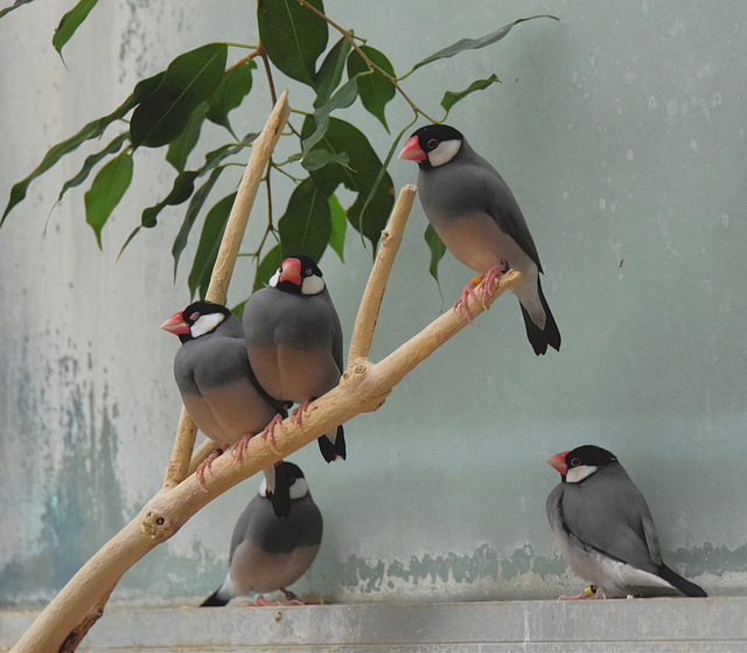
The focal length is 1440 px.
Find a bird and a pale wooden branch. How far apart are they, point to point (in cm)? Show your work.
Bird: pixel (479, 224), depth ≈ 75.5 cm
Pale wooden branch: pixel (227, 265), depth ≈ 79.6 cm
Gap across the image ≈ 13.7 cm
Depth gap = 79.6 - 75.5 = 4.1 cm
Distance = √(gap across the image² + depth gap²) = √(13.7² + 4.1²) = 14.3 cm
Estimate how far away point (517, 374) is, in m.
0.886
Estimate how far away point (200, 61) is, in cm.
84.0
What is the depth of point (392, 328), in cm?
95.8
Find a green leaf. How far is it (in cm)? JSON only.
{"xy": [474, 42], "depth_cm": 83.2}
